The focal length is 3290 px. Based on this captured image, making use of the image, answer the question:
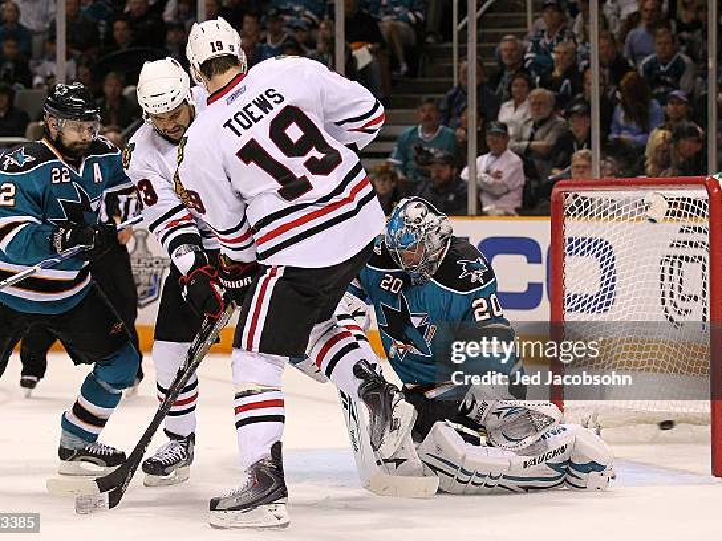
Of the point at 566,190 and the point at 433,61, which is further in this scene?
the point at 433,61

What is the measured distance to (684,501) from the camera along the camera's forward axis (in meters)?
7.93

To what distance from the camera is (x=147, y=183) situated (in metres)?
8.48

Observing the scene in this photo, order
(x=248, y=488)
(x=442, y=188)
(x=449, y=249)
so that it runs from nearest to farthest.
(x=248, y=488) < (x=449, y=249) < (x=442, y=188)

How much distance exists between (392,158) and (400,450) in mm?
7601

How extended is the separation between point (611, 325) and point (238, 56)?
3.29 m

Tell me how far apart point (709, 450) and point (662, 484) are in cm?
140

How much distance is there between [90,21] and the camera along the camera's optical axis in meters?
16.7

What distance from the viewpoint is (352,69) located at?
1590cm

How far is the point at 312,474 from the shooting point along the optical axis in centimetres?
890

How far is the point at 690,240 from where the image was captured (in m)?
10.2

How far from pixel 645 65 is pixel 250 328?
29.1 ft

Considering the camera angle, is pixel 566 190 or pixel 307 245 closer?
pixel 307 245

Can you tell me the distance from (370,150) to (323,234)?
8597mm

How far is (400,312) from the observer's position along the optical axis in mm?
8414

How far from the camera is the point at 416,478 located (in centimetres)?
799

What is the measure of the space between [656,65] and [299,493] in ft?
25.8

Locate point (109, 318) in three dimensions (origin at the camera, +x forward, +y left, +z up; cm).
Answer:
(878, 67, -13)

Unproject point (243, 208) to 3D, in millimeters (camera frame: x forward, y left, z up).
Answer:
(7301, 261, 137)

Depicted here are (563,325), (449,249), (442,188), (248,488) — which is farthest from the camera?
(442,188)

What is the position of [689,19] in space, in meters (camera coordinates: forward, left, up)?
(15.70, -1.57, 1.20)

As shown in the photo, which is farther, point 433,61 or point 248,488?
point 433,61

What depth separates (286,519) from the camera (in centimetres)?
714
